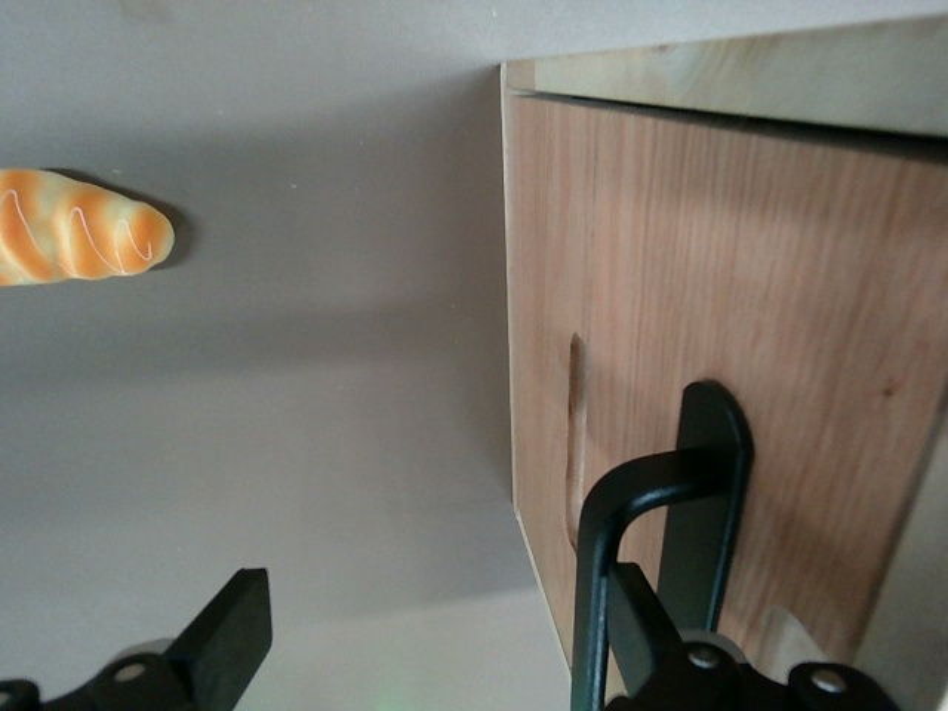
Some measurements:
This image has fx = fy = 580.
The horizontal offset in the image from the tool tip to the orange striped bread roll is 20.6 centimeters to the left.
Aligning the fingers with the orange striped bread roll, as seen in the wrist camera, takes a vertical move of 10.0 centimeters up.
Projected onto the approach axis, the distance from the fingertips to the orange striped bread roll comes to 16.1 centimeters.
